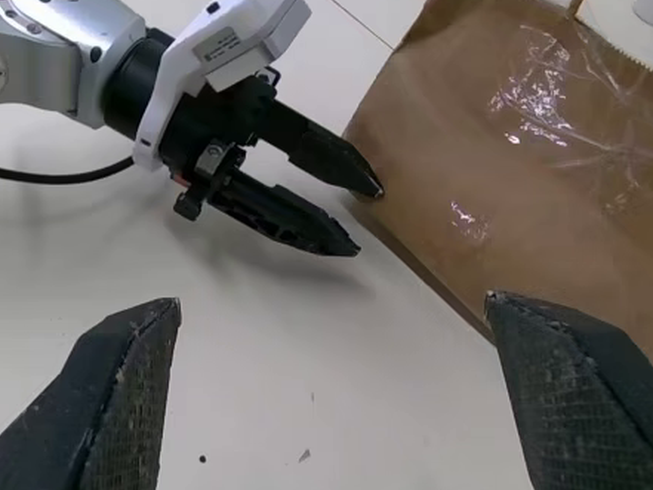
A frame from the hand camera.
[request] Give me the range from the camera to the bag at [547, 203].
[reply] 26.9 centimetres
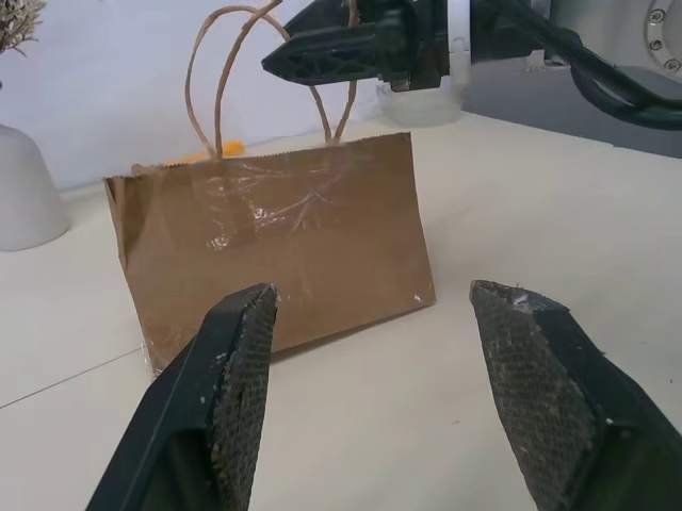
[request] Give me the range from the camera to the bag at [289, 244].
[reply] 27.0 centimetres
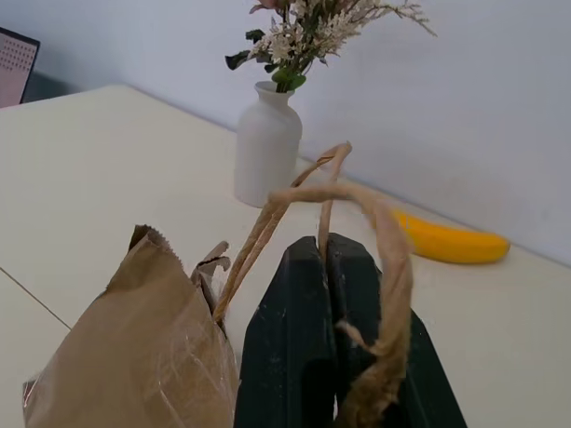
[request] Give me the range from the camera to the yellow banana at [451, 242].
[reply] 42.2 centimetres
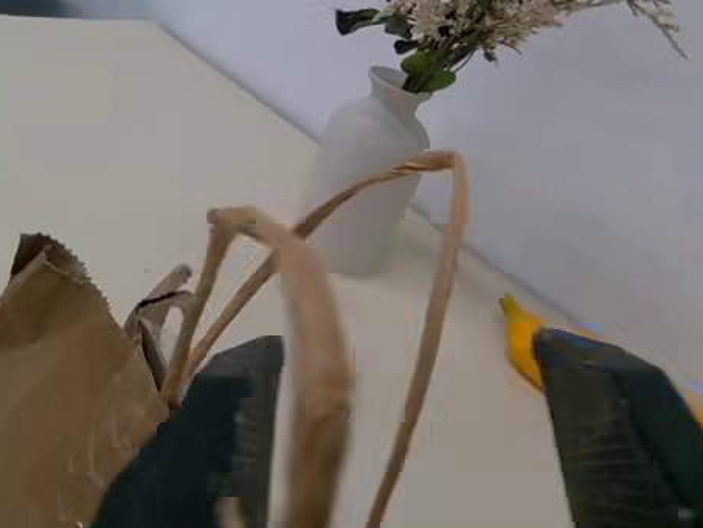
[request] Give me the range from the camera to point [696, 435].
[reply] 6.7 centimetres
